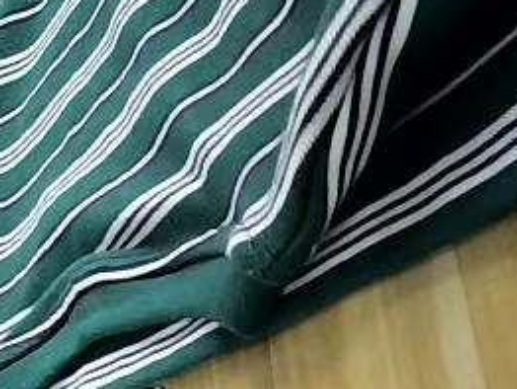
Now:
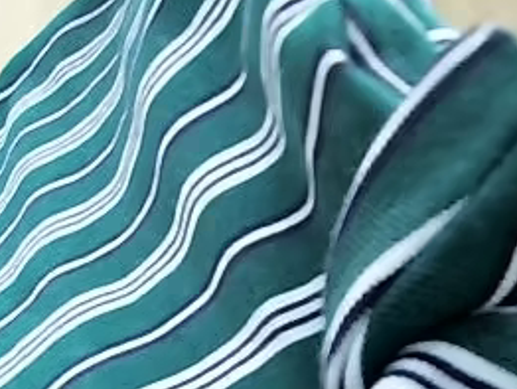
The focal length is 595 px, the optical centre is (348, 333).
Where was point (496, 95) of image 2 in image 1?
out of view
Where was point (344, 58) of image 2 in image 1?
out of view
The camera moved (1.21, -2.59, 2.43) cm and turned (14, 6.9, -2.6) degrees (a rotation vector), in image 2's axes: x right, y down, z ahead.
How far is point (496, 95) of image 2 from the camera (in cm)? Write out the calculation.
Same point in image 1: out of view, so can't triangulate
Depth by eye: about 7.8 cm
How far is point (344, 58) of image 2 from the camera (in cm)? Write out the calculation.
Same point in image 1: out of view, so can't triangulate
Depth by eye: about 10.9 cm
